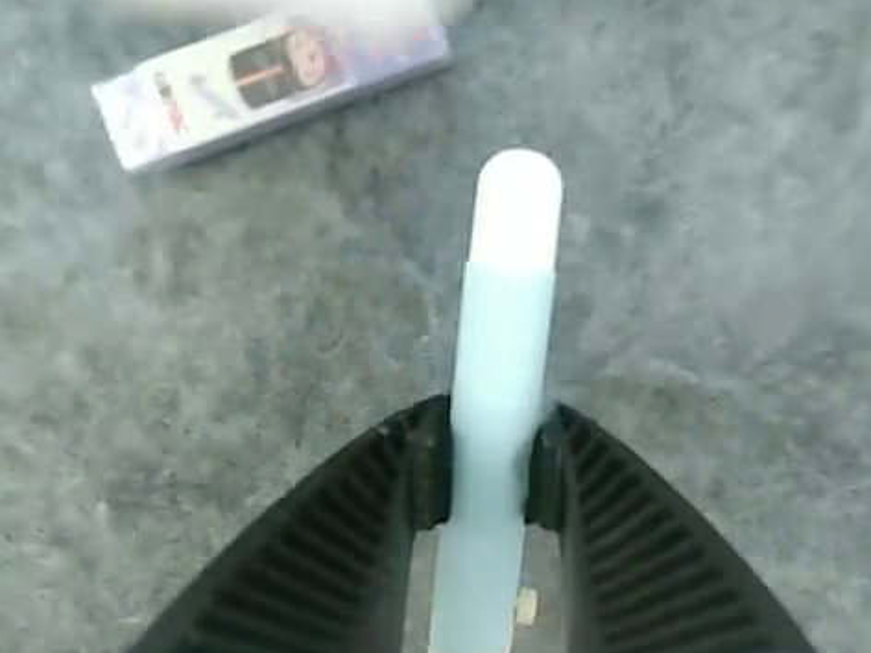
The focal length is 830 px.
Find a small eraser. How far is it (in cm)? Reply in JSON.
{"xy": [259, 78], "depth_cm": 15.8}
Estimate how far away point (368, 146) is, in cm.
16.3
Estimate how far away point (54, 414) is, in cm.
16.5
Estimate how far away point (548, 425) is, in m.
0.132
